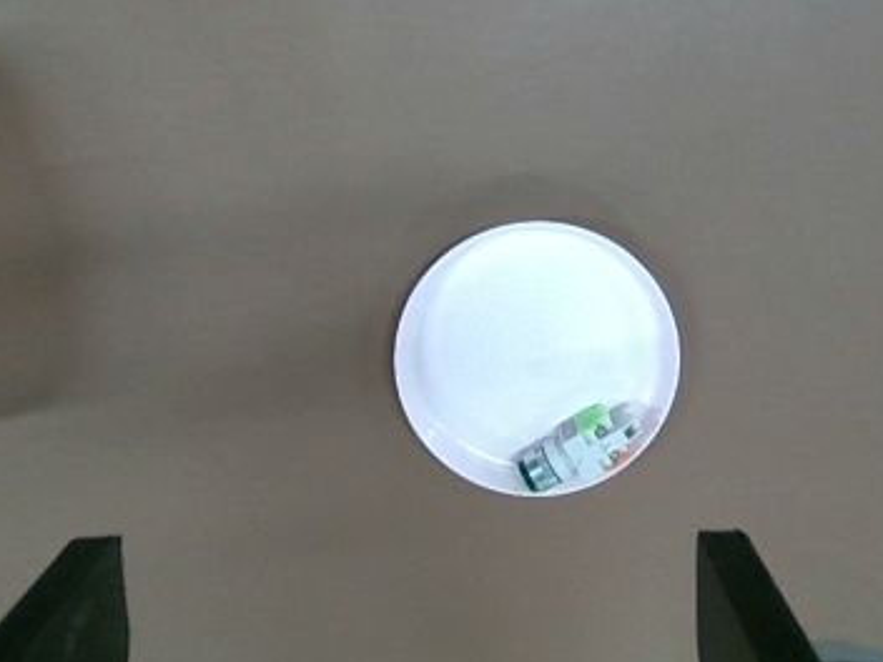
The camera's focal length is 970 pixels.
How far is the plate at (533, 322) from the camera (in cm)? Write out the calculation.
Actual span: about 18.5 cm
Edges: (395, 358), (678, 358)
Span in pixels = 678 - 395 = 283 px
Depth = focal length * actual span / span in pixels = 970 * 18.5 / 283 = 63.4 cm
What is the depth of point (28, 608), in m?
0.127
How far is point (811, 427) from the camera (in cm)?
65.2
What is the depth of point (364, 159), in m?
0.630
